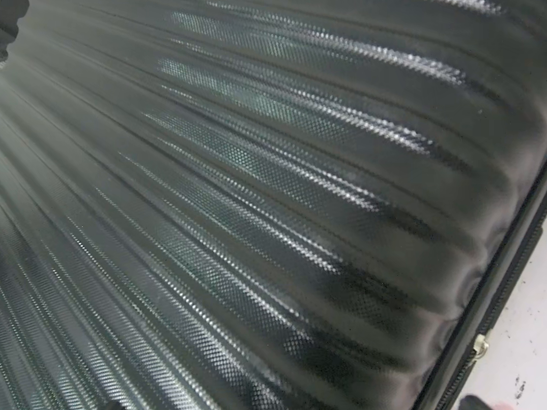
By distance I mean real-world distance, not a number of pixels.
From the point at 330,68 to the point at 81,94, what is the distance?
0.469 ft

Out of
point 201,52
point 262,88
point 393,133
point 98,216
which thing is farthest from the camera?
point 98,216

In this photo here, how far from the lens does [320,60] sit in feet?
0.347

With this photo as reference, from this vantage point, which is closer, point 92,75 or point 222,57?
point 222,57

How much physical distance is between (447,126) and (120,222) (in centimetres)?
13.0

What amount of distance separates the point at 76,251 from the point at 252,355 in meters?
0.108

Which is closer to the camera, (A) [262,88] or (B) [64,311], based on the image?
(A) [262,88]

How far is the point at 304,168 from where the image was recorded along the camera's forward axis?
10.6 centimetres

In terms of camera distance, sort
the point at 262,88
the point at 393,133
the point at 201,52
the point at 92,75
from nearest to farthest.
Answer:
the point at 393,133
the point at 262,88
the point at 201,52
the point at 92,75

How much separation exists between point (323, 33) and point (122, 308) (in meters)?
0.124

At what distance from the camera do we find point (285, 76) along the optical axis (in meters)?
0.112

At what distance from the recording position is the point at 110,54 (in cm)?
17.7

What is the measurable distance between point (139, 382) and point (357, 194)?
0.107 meters

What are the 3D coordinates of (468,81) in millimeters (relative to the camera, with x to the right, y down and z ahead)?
(50, -29, 87)

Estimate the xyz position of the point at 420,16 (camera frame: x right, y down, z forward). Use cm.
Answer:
(3.9, -4.6, 9.3)

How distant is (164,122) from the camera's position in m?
0.143

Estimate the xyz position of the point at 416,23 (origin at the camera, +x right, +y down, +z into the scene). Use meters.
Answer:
(0.039, -0.045, 0.093)

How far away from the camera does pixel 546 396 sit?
0.728 feet

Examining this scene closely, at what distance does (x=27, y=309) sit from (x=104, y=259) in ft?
0.215

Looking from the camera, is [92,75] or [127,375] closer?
[127,375]

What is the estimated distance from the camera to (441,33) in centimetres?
9.0

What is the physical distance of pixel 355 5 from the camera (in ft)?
0.334

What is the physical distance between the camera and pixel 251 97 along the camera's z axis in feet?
0.390
